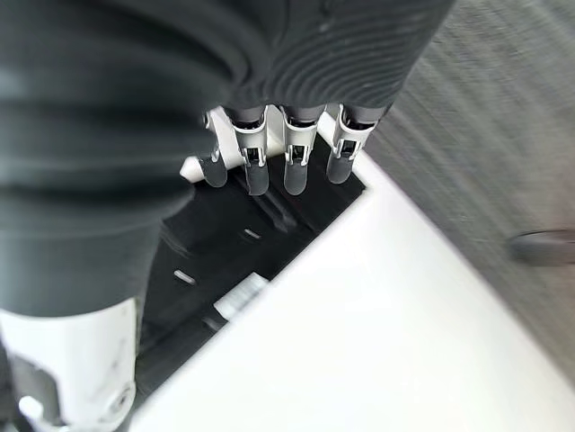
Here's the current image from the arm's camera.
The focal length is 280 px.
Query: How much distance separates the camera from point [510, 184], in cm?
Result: 57.5
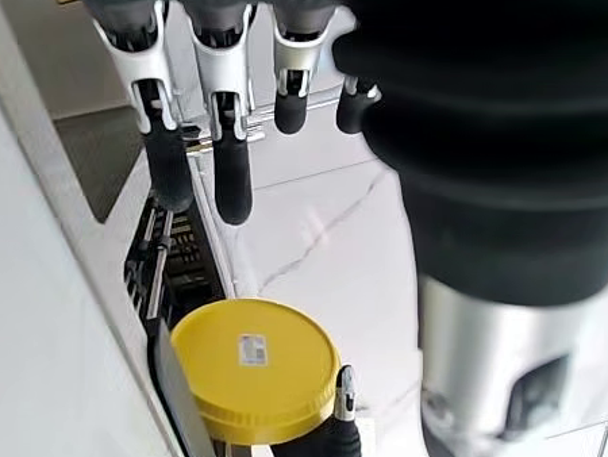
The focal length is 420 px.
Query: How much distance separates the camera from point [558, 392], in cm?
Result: 7.9
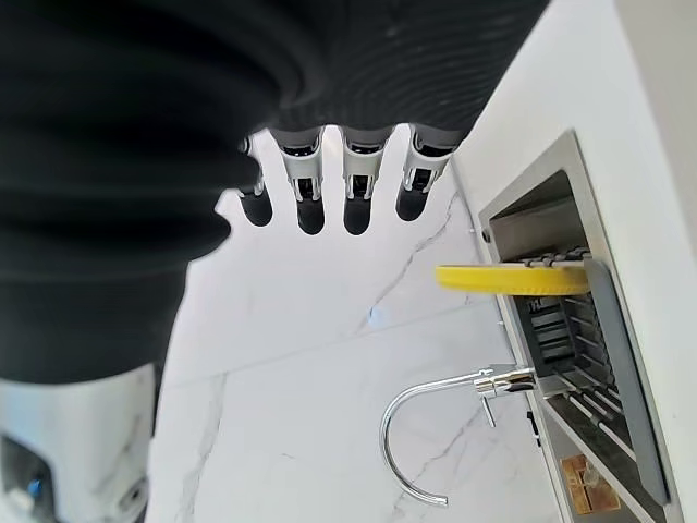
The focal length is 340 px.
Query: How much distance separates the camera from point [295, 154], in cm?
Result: 12.6
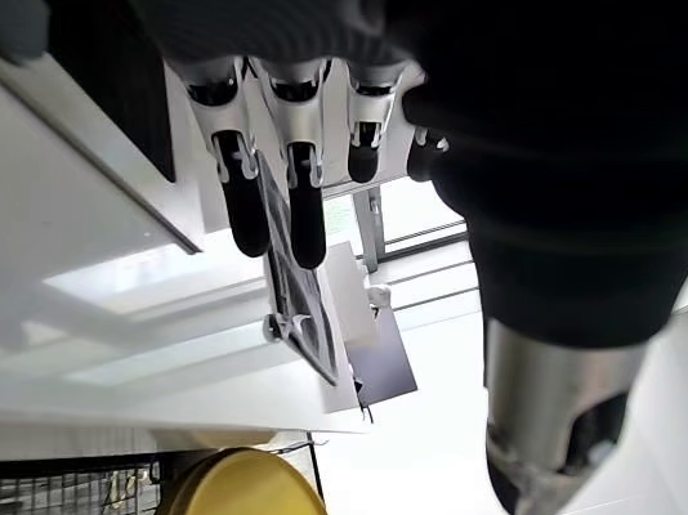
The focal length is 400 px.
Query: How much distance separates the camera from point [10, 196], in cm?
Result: 9.2
